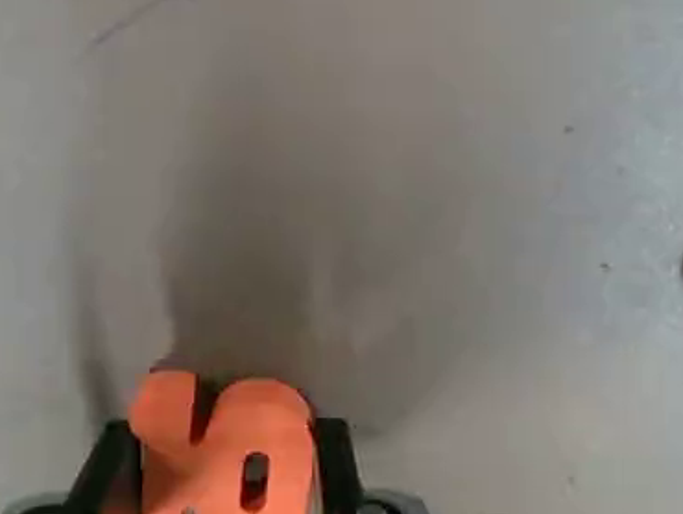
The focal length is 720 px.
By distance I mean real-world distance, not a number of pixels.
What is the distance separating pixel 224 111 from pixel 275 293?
0.136 feet

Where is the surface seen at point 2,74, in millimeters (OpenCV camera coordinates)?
(-67, -36, 134)

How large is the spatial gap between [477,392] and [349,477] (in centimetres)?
5.6

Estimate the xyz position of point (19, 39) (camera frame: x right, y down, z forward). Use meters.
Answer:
(-0.063, -0.043, 0.132)

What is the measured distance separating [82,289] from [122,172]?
2.8 centimetres

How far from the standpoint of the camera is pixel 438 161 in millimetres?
152

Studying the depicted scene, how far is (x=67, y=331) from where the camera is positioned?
15.5 centimetres

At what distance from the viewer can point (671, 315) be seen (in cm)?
17.1

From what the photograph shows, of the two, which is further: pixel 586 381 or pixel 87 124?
pixel 586 381

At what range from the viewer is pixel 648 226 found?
16.3 centimetres

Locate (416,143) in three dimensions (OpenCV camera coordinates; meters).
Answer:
(0.015, -0.024, 0.150)

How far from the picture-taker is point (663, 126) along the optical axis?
0.155 meters

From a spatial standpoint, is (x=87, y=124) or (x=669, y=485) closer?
(x=87, y=124)

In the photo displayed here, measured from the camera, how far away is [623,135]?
0.508ft

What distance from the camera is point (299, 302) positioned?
0.159 m

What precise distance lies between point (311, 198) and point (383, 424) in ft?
0.190

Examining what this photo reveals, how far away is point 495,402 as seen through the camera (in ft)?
0.571

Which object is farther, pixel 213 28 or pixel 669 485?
pixel 669 485

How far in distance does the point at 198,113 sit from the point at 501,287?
77mm

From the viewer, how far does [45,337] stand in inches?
6.11

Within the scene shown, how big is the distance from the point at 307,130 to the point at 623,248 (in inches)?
2.95
